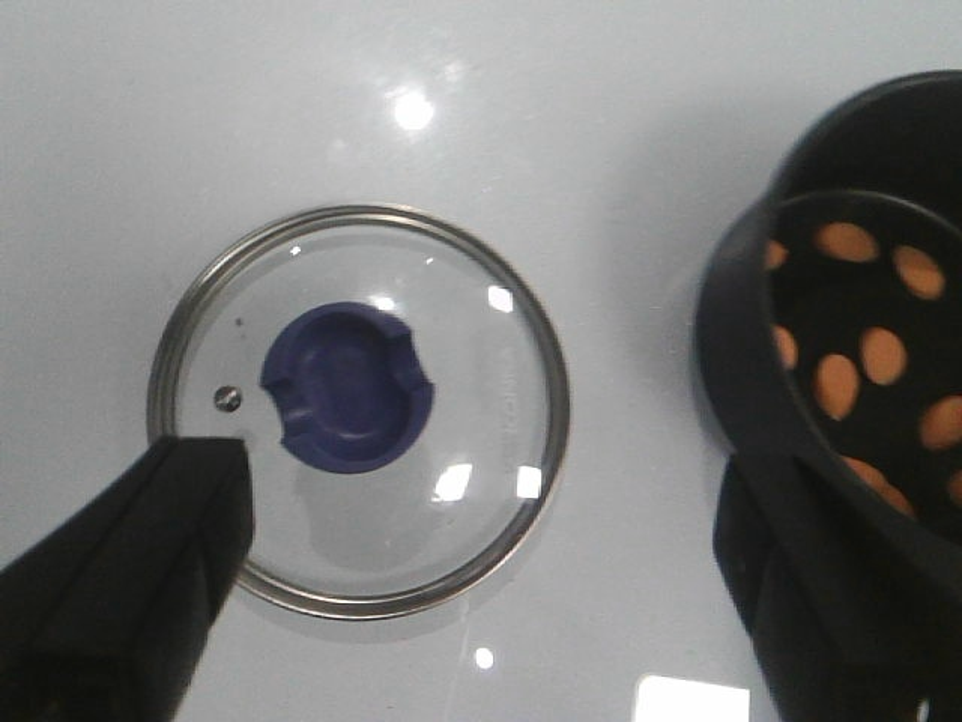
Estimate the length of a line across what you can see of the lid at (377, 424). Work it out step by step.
Physical size ≈ 17.4 cm
Opposite edges: (259, 230), (474, 582)
Size in pixels = √((474 − 259)² + (582 − 230)²) = 412 px
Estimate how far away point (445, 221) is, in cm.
32.4
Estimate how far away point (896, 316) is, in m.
0.33
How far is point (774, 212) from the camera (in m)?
0.25
